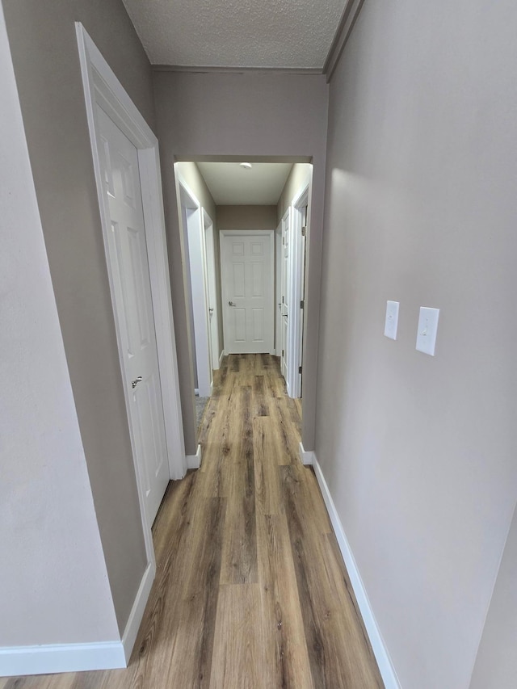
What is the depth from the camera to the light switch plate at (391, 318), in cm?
90.9
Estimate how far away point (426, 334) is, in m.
0.730
